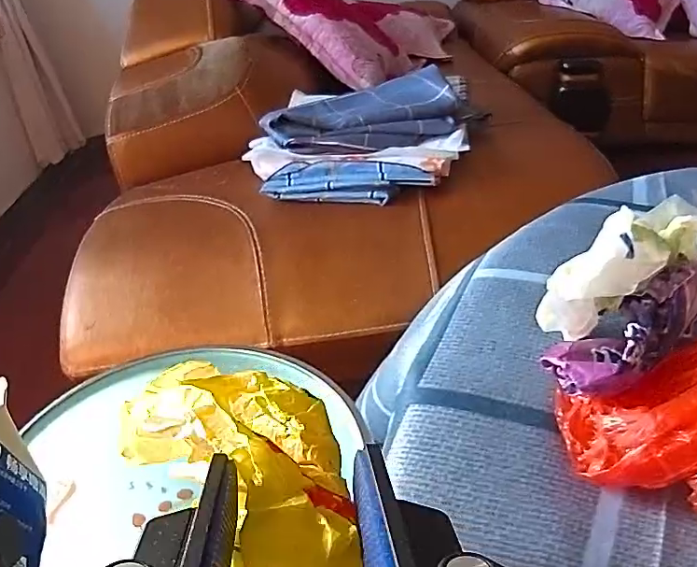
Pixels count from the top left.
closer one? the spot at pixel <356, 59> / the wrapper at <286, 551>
wrapper at <286, 551>
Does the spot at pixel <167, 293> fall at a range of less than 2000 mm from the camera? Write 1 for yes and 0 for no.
1
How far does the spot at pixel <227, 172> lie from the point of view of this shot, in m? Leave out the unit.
1.091
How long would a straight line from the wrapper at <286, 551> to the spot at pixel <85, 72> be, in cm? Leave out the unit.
283.4
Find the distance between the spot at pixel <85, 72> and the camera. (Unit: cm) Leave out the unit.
242.6
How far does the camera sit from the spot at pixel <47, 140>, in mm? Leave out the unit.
2317
